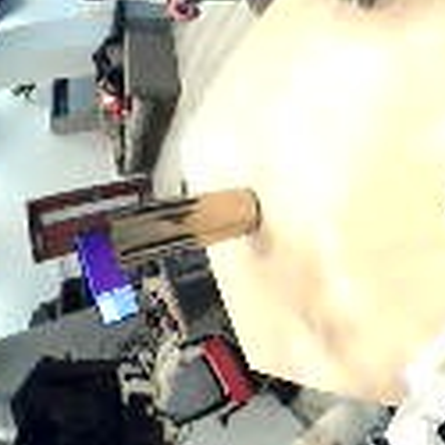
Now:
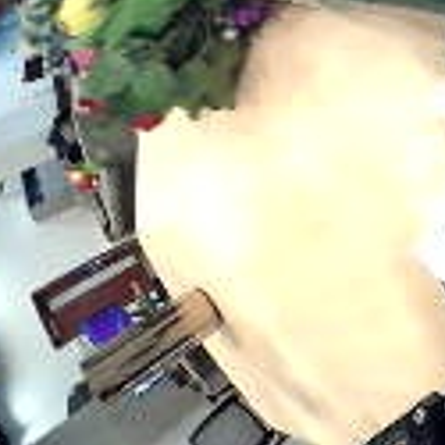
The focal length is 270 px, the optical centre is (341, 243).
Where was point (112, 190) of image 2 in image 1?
[138, 124]
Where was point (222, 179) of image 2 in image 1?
[341, 75]
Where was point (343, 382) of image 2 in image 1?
[391, 280]
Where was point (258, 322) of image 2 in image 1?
[313, 219]
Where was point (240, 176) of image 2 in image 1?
[364, 72]
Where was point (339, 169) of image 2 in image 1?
out of view
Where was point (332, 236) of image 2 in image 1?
[441, 122]
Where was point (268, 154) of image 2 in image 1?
[403, 58]
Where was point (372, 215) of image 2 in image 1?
out of view
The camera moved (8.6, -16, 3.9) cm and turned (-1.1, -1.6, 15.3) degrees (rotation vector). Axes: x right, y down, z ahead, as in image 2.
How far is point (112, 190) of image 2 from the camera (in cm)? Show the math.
Match in image 1: (138, 124)
Lens distortion: too large to triangulate
Depth ≈ 229.4 cm
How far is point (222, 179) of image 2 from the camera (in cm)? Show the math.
Match in image 1: (341, 75)
Lens distortion: too large to triangulate
Depth ≈ 29.9 cm
